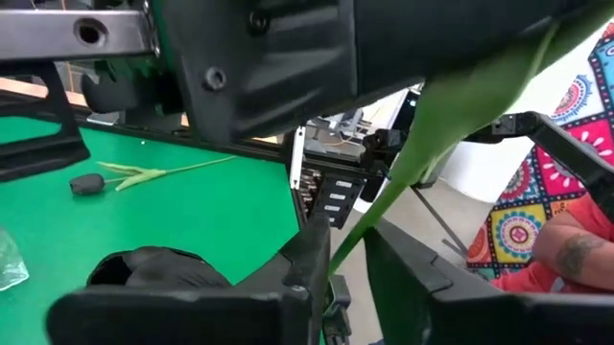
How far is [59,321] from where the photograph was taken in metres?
0.036

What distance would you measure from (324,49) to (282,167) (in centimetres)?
72.9

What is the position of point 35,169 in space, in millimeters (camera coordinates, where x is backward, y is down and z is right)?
(-78, -2, -70)

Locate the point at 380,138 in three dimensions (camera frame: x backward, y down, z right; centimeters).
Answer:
(-82.9, -10.0, 18.8)

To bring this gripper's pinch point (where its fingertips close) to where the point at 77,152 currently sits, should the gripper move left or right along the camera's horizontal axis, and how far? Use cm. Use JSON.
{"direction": "left", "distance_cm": 7.3}

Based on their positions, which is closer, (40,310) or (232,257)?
(40,310)

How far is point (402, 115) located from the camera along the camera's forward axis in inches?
76.53

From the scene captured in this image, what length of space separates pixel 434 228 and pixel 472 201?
0.839 meters

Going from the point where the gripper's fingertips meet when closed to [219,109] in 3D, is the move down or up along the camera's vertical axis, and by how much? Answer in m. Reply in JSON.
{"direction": "up", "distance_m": 0.035}

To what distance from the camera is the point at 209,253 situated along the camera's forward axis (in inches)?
19.31

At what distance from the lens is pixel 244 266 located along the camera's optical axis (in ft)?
1.609

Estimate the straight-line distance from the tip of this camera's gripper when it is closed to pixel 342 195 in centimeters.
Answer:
78.2

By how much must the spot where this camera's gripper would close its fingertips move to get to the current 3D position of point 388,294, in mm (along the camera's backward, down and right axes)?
(35, 9, 9)

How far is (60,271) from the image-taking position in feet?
1.265

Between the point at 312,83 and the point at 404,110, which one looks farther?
the point at 404,110

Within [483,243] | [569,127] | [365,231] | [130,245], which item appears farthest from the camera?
[483,243]

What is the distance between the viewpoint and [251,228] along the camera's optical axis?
22.40 inches

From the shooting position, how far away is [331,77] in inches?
2.76

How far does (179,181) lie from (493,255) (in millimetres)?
1721

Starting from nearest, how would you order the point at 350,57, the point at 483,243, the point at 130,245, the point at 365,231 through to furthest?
the point at 350,57 → the point at 365,231 → the point at 130,245 → the point at 483,243

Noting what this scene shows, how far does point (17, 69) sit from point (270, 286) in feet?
0.240

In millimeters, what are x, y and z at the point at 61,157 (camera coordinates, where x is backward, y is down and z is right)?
(-82, -5, -66)

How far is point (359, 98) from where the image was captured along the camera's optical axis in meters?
0.069

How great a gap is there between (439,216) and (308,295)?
8.182ft

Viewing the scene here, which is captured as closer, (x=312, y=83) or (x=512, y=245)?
(x=312, y=83)

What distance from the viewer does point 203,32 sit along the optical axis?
70mm
